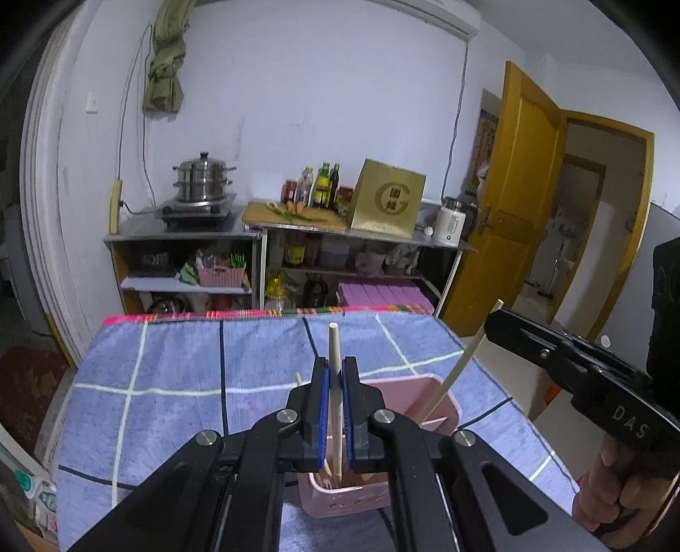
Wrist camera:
Can you tell if pixel (528, 407) is more than 54 centimetres away from the camera?
Yes
What is the distance between the camera and pixel (463, 315)? Roughly is fine. Don't use digits.
One hundred sixty-four centimetres
Measure the straight-line distance from pixel (250, 102) to pixel (536, 283). Roughly is fine. Don't use digits.
Three hundred ninety-five centimetres
Tell me if pixel (528, 139) is beyond 69 centimetres from the camera.
Yes
pixel (536, 283) or pixel (238, 228) nearer to camera
Pixel (238, 228)
